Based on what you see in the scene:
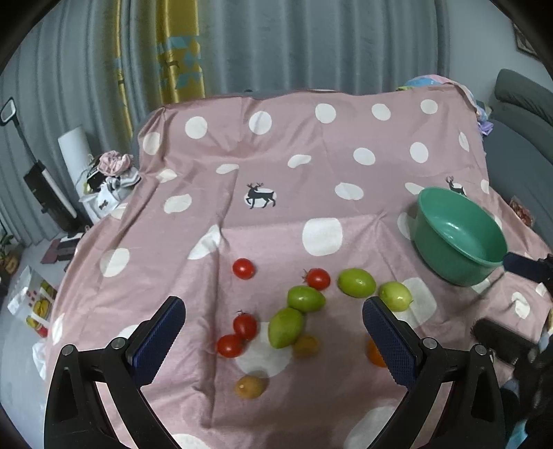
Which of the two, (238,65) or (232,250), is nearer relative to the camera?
(232,250)

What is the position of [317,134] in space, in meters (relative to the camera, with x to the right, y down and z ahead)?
(0.125, -0.297, 0.566)

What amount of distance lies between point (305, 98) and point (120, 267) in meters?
0.64

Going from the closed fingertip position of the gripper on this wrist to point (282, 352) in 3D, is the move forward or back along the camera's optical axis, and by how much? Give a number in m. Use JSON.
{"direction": "forward", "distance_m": 0.081}

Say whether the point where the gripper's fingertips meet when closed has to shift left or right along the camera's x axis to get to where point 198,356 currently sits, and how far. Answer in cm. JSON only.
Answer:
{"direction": "left", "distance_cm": 7.6}

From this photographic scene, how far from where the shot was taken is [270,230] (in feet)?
1.07

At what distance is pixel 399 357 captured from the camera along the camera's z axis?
6.3 centimetres

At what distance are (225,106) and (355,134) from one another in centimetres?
39.3

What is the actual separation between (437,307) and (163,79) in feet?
3.91

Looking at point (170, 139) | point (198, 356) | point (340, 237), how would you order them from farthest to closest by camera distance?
point (170, 139), point (340, 237), point (198, 356)

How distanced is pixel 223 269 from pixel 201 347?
0.12 m

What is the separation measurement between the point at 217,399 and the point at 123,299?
207 mm

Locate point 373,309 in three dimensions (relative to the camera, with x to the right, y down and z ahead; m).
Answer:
(0.048, 0.036, 0.092)

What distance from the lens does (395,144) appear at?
0.54m

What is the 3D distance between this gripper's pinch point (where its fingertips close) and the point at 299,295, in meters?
0.11

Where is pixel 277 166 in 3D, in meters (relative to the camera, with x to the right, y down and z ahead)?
(0.008, -0.182, 0.543)

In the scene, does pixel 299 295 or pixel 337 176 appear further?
pixel 337 176

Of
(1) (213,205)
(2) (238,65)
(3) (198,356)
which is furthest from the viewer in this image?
(2) (238,65)

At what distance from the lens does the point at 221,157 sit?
0.58m

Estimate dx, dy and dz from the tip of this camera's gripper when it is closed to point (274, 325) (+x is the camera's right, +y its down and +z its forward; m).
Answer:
(0.000, 0.058, 0.078)

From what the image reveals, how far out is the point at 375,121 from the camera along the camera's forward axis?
0.55 m

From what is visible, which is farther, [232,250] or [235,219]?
[235,219]

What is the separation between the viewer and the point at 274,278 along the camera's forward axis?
0.29m

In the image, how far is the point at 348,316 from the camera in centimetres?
23.8

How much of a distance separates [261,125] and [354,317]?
1.760 feet

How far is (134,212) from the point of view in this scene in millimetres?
402

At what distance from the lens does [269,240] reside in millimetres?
323
